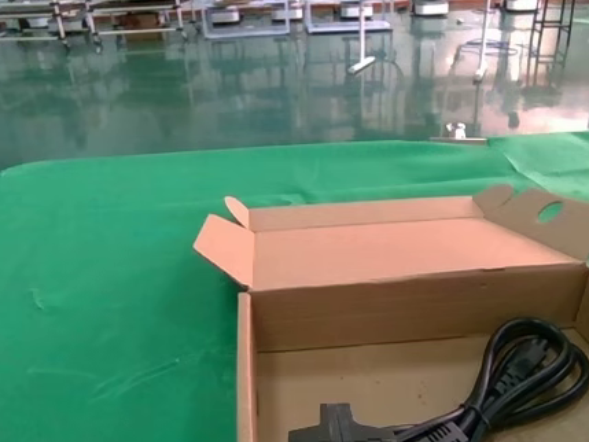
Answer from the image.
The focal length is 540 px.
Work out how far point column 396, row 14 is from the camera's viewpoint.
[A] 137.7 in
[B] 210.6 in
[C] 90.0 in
[B] 210.6 in
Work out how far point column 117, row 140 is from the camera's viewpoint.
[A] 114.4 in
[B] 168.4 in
[A] 114.4 in
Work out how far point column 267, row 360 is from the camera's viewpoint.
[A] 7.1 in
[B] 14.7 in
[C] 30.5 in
[B] 14.7 in
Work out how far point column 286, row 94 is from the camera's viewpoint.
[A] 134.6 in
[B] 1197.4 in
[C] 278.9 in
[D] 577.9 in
[A] 134.6 in
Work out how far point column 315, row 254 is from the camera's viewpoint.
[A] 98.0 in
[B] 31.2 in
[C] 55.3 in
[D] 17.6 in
[D] 17.6 in
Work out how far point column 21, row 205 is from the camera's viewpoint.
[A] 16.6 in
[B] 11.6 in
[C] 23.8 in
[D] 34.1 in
[C] 23.8 in
